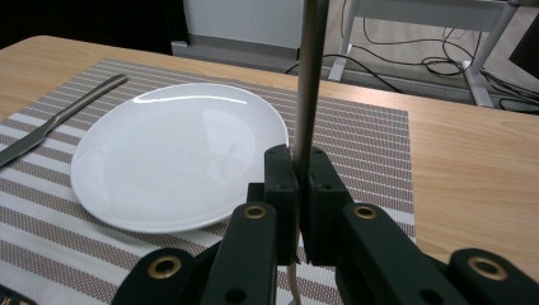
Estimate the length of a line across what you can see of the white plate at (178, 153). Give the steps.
Actual size: about 19.5 cm
Opposite edges: (71, 185), (286, 131)
Apparent size = sqrt((286 - 71)^2 + (185 - 131)^2) = 222 px
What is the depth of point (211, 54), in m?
1.867
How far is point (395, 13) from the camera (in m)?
1.543
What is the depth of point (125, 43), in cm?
143.1
